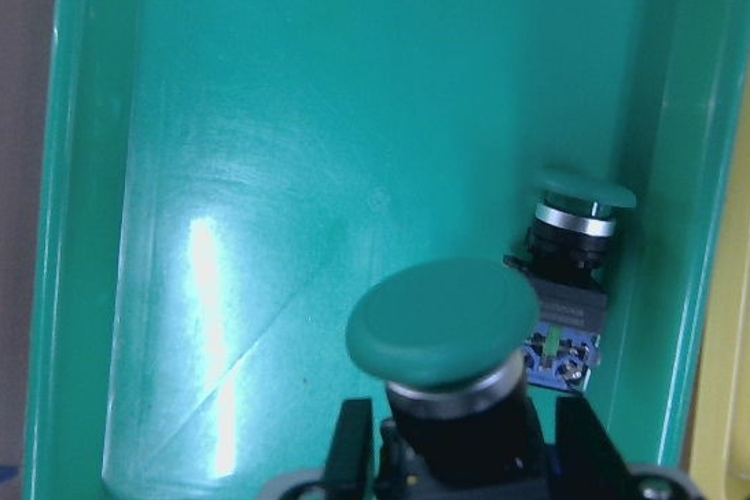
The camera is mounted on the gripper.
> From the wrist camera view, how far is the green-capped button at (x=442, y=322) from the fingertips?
52 mm
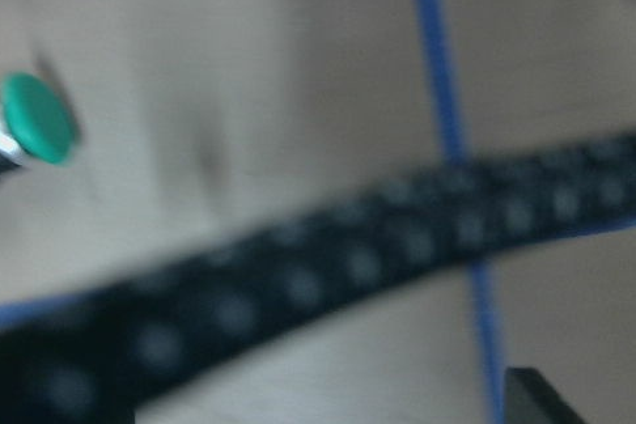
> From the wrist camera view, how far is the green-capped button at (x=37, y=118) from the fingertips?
146 mm
